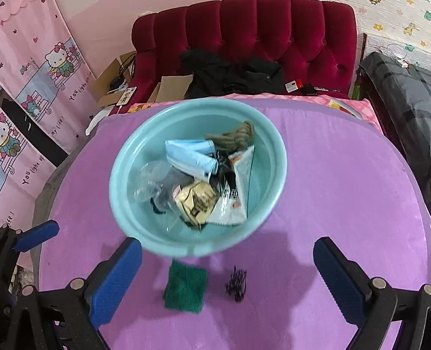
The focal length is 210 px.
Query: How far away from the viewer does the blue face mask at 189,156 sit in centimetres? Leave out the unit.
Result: 32.1
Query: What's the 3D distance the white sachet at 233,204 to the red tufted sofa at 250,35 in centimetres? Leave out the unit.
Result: 95.6
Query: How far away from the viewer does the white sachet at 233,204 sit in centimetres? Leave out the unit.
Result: 30.3
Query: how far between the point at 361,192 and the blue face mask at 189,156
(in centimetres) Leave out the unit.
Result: 29.8
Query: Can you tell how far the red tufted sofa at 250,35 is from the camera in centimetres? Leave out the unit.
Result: 87.3
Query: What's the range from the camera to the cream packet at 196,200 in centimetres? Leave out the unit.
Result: 31.8
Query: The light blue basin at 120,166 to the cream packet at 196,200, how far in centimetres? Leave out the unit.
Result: 14.0
